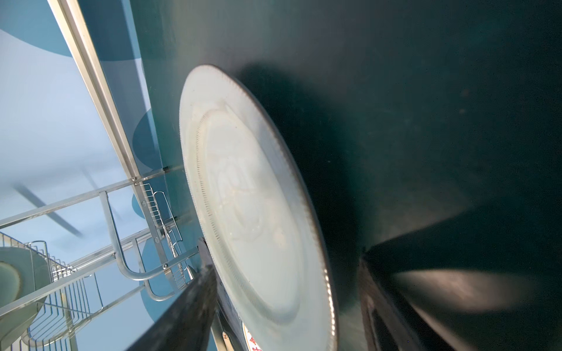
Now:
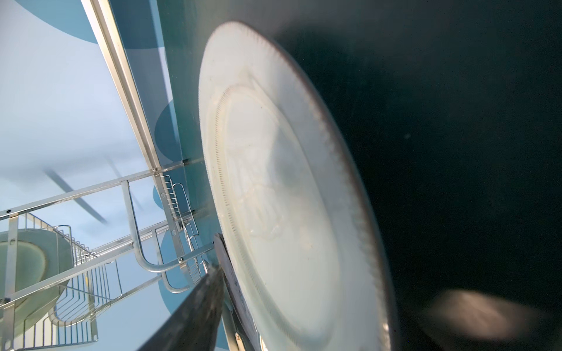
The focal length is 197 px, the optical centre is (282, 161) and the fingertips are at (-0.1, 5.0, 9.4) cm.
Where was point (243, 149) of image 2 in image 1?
[222, 159]
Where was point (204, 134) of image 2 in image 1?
[185, 147]
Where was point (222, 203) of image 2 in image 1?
[203, 211]
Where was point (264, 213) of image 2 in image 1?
[244, 215]
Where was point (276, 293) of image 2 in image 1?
[259, 288]
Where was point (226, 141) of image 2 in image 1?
[206, 154]
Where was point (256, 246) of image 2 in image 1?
[238, 248]
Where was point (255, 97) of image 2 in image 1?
[230, 119]
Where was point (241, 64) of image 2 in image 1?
[217, 96]
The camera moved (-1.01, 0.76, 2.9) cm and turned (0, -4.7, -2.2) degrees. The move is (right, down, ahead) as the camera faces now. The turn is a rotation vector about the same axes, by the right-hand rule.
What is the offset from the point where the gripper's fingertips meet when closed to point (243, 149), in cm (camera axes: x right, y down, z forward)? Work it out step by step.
Same point in image 1: (222, 159)
Lens distortion: small
Without the rotation = (222, 159) rotated by (0, 4.7, 2.2) degrees = (239, 157)
Parallax in y = 157 − 149 = 8 px, too small to triangulate
Estimated depth ≈ 14.7 cm
Right of the camera = (x − centre x) × depth ÷ focal length = (243 − 282) × 14.7 ÷ 197 = -2.9 cm
Down from the camera = (y − centre y) × depth ÷ focal length = (149 − 161) × 14.7 ÷ 197 = -0.9 cm
Offset = (right, down, depth) − fingertips = (-2.9, -0.9, 14.7) − (-0.1, 5.0, 9.4) = (-2.8, -5.9, 5.3) cm
Between the fingers? no
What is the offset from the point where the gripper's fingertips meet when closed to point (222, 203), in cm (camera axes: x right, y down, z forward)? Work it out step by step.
Same point in image 1: (203, 211)
Lens distortion: small
Without the rotation = (203, 211) rotated by (0, 4.7, 2.2) degrees = (219, 207)
Parallax in y = 207 − 203 = 4 px, too small to triangulate
Estimated depth ≈ 21.6 cm
Right of the camera ≈ -6.7 cm
Down from the camera ≈ 4.4 cm
Offset = (right, down, depth) − fingertips = (-6.7, 4.4, 21.6) − (-0.1, 5.0, 9.4) = (-6.6, -0.6, 12.2) cm
Between the fingers? no
